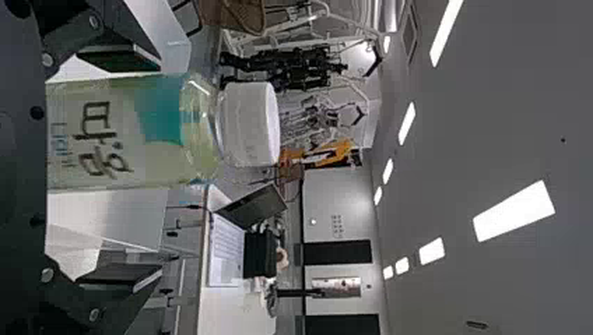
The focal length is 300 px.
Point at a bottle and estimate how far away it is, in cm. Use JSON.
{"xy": [132, 129], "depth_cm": 13.3}
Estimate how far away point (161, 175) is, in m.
0.14
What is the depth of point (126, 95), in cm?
13.5
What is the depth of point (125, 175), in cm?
14.3
